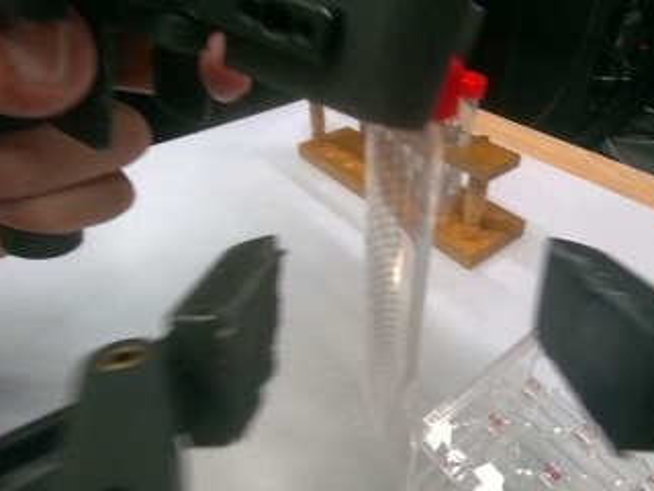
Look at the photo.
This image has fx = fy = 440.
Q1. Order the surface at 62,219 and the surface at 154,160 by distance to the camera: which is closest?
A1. surface at 62,219

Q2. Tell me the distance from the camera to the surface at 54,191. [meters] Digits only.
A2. 0.134

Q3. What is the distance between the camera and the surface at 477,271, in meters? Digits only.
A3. 0.326

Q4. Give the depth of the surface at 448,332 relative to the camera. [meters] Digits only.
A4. 0.284

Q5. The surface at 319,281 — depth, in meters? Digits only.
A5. 0.331

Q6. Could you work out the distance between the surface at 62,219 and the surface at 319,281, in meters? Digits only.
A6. 0.210

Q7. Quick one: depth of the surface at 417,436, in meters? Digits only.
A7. 0.161

